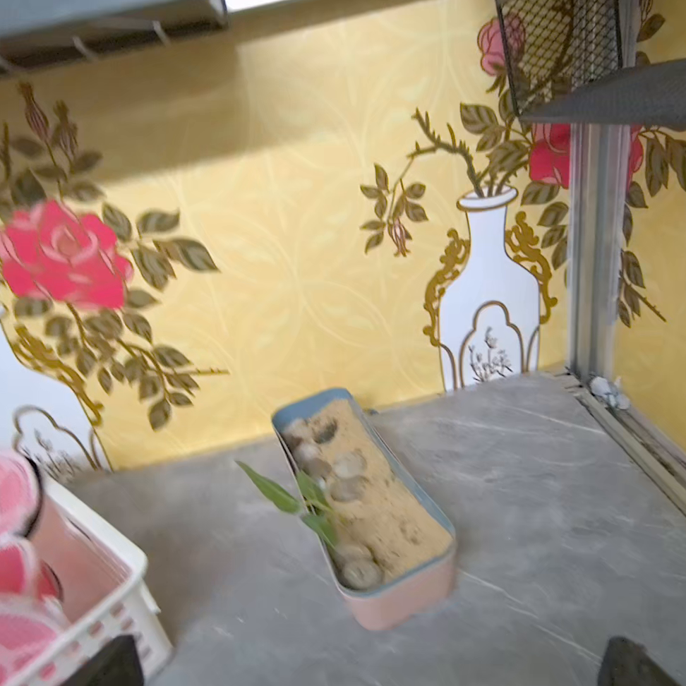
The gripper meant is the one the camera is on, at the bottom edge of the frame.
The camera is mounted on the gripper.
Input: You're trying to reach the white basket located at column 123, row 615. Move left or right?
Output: Left.
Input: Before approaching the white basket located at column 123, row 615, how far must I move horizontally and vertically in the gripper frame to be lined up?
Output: Left by 6.0 in and down by 6.5 in.
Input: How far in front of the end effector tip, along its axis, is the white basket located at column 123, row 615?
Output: 5.7 in.
